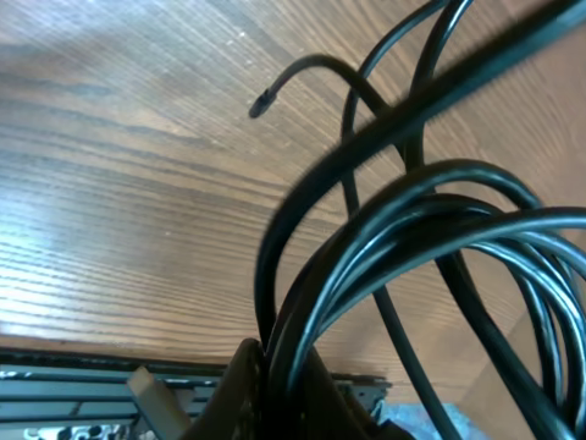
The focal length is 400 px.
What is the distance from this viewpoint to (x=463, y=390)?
0.913 metres

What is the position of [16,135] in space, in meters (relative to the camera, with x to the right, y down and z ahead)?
(-0.167, -0.051, 0.234)

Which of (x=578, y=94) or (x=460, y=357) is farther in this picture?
(x=460, y=357)

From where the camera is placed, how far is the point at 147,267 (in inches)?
12.69

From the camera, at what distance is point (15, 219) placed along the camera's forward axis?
253 millimetres

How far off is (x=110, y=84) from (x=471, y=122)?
0.405 meters

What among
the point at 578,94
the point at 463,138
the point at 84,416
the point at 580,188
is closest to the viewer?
the point at 84,416

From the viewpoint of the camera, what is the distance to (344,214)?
42.7 cm

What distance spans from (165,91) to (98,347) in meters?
0.219

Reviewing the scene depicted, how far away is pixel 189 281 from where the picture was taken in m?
0.353

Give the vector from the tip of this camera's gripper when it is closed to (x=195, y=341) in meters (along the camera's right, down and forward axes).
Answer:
(-0.093, 0.086, 0.294)

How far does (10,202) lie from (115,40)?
12.2 cm

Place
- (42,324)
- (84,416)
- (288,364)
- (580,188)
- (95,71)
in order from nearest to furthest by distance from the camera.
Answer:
(288,364), (95,71), (42,324), (84,416), (580,188)

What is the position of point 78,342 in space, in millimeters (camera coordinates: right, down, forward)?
(-175, 100, 318)

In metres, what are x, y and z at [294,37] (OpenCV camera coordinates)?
(0.001, -0.141, 0.306)

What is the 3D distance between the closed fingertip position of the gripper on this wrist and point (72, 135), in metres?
0.226

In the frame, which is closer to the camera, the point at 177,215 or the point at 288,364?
the point at 288,364

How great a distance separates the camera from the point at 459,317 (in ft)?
2.339

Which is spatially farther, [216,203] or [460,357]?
[460,357]

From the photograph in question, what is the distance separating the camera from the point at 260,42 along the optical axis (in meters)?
0.293

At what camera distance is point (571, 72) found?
22.00 inches

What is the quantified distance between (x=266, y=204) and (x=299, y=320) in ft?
0.952

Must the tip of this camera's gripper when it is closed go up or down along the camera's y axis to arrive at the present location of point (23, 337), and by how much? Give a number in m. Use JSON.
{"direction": "down", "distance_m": 0.055}

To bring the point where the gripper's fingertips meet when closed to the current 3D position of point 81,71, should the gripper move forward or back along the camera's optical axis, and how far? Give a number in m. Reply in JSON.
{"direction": "forward", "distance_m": 0.143}

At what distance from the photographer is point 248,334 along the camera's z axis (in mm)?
426

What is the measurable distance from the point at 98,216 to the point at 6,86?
99 millimetres

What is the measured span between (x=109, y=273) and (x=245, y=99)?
0.172 m
